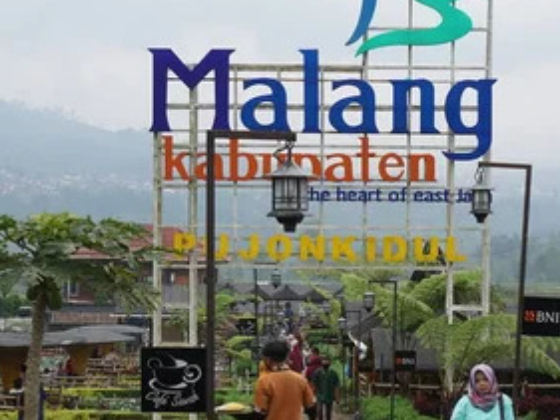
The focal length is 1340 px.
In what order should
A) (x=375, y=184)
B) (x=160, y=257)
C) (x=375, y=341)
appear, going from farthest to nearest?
(x=375, y=341) → (x=375, y=184) → (x=160, y=257)

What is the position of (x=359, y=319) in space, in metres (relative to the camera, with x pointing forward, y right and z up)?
(33.57, 2.01, -2.77)

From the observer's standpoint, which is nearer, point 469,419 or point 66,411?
point 469,419

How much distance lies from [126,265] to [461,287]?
58.6ft

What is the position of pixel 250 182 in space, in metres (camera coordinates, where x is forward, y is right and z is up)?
(20.62, -0.46, 0.43)

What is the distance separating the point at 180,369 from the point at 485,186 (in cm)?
1234

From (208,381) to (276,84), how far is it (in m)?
12.8

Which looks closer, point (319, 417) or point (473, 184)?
point (473, 184)

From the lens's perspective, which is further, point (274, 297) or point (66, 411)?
point (274, 297)

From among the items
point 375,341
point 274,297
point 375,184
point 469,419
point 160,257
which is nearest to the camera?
point 469,419

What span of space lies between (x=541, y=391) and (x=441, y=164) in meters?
5.23

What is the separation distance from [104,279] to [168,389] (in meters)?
2.43

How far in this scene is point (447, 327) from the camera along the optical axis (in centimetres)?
2142

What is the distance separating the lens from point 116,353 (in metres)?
45.1

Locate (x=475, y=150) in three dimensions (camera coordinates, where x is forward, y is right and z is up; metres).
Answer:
(21.42, 3.14, 0.96)

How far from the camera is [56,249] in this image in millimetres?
10578

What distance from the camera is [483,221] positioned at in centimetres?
2164

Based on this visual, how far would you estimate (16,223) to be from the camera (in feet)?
35.1

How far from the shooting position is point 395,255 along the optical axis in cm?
2138

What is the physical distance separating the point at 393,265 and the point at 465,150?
2185 millimetres

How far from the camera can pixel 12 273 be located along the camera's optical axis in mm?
10486

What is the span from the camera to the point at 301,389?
11321 millimetres

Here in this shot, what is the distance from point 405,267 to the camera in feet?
69.3
